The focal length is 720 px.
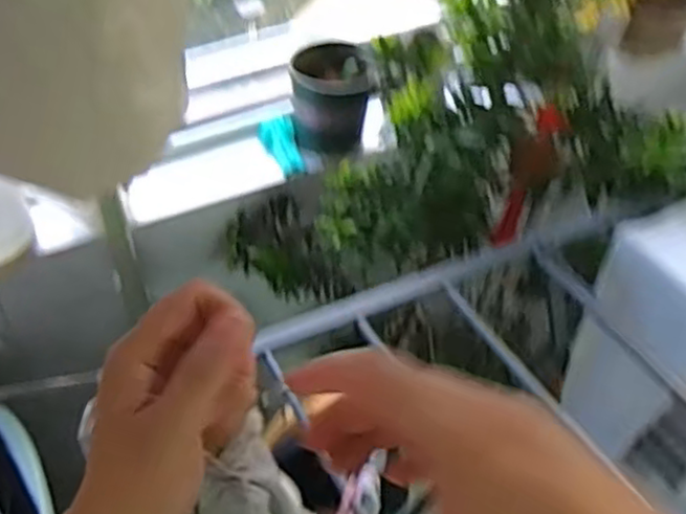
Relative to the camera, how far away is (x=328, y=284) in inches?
50.98

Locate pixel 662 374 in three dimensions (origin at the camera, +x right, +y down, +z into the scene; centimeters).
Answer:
(34.8, 13.0, 93.6)

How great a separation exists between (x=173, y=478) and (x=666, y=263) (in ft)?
2.54

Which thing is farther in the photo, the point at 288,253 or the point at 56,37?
the point at 288,253

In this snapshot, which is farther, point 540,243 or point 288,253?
point 288,253

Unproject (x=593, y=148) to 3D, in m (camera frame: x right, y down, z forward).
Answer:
(0.328, -0.154, 1.086)

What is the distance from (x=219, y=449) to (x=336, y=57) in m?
1.00

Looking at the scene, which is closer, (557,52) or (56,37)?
(56,37)

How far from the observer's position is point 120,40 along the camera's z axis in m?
0.31

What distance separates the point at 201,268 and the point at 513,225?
1.616 feet

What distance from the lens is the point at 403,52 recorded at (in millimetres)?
1147

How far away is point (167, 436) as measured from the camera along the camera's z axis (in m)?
0.28

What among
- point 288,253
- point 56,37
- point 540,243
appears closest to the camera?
point 56,37

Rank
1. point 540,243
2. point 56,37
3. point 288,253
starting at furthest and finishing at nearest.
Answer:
point 288,253 → point 540,243 → point 56,37

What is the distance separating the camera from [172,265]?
3.895 ft

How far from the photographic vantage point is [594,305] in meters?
0.98

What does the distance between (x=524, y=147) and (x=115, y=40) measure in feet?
2.68

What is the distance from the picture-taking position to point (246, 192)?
1211mm

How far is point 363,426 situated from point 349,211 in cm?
67.3

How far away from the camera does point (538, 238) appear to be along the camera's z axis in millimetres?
943

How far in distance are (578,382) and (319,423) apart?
828 millimetres

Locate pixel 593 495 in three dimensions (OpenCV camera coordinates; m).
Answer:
(0.067, 0.067, 0.231)

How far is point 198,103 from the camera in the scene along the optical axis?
4.804ft
